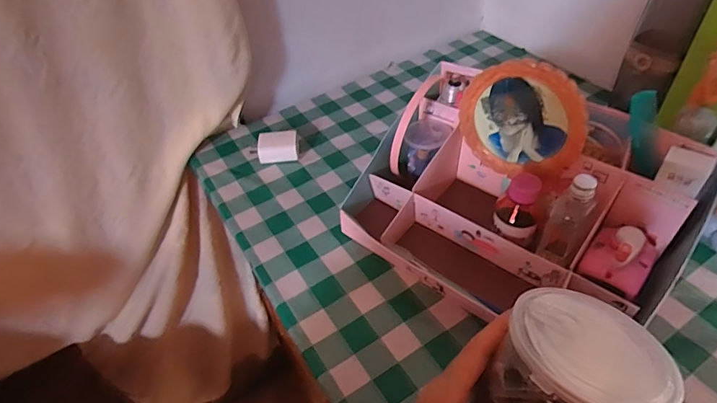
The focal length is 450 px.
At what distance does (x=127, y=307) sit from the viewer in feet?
2.492

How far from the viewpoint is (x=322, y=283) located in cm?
48.5

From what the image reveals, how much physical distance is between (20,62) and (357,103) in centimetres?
44.4

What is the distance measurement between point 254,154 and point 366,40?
0.306m

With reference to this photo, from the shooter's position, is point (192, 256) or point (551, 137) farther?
point (192, 256)

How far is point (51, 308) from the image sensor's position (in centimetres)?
68.0

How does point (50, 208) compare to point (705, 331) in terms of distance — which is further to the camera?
point (50, 208)

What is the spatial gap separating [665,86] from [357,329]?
49.7 cm

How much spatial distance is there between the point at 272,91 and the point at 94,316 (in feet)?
1.564

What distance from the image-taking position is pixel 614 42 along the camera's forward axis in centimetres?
67.8

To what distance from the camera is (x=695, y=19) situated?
521mm

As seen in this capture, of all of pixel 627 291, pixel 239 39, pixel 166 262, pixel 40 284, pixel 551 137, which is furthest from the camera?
pixel 166 262

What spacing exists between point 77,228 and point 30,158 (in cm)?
12.8

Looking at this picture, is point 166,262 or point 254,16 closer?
point 254,16

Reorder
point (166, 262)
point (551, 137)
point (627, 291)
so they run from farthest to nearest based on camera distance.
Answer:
1. point (166, 262)
2. point (551, 137)
3. point (627, 291)

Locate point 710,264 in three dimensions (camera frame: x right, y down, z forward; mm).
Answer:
(372, 67, 477)

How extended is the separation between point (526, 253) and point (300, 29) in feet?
1.595

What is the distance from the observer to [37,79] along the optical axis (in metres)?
0.511

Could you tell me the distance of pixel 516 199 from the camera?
0.449 metres

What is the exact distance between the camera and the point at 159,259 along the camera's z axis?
739 millimetres

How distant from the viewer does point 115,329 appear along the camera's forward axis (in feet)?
2.514

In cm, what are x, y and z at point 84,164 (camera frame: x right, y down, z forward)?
(-37.5, -5.0, 60.0)

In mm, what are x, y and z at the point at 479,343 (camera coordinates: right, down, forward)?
(78, 92, 288)
